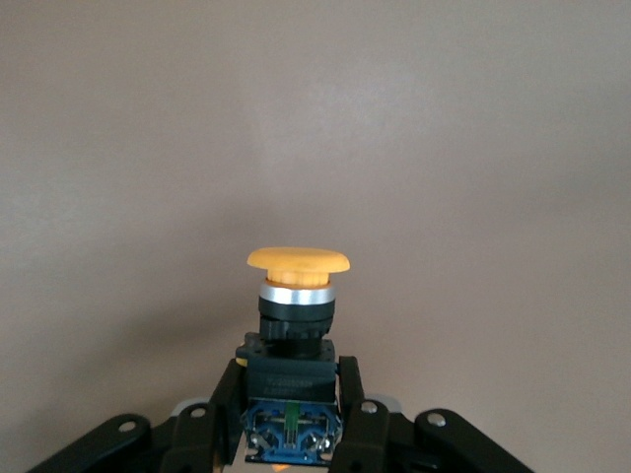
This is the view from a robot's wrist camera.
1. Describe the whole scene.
Black gripper parts at the bottom of the view hold a dark push-button-style part with a yellow-orange top and a silver ring. Below it is a translucent blue section with metal pieces visible. The background is a plain grey-beige surface with soft shadows.
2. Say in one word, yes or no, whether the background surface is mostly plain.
Yes
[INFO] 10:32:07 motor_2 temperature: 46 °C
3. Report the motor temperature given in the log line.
46 °C
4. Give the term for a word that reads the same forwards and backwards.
Palindrome
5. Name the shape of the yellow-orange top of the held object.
Mushroom-shaped, with a wide flat head
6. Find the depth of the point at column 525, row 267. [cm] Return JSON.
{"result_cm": 50.1}
